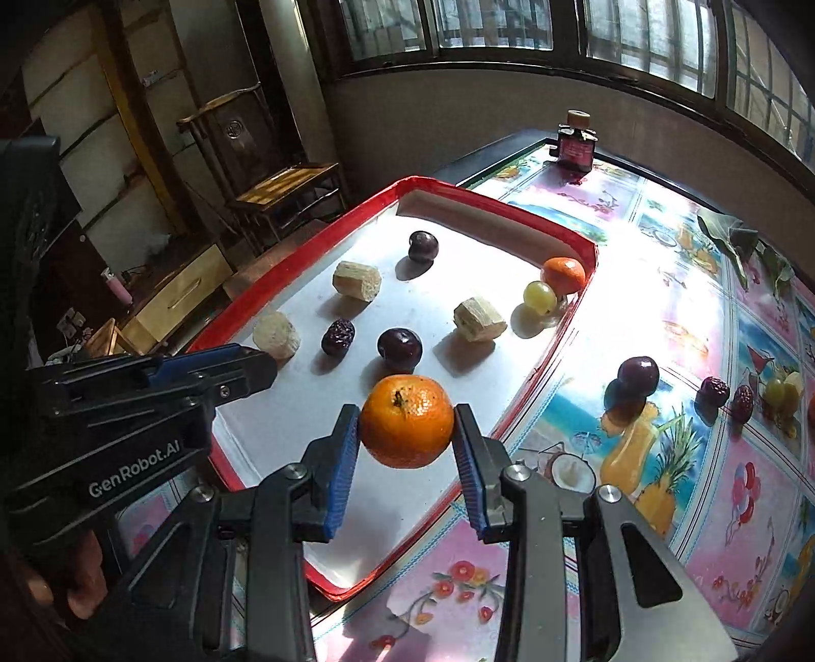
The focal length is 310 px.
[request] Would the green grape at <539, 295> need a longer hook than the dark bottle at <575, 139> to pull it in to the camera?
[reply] no
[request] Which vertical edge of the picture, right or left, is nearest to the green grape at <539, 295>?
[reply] right
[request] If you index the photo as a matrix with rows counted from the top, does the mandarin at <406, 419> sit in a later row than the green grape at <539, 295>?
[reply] yes
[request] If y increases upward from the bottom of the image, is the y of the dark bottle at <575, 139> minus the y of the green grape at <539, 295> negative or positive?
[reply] positive
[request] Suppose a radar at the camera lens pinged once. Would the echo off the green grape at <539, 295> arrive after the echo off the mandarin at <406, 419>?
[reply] yes
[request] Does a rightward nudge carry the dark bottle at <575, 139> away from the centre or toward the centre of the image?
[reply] away from the centre
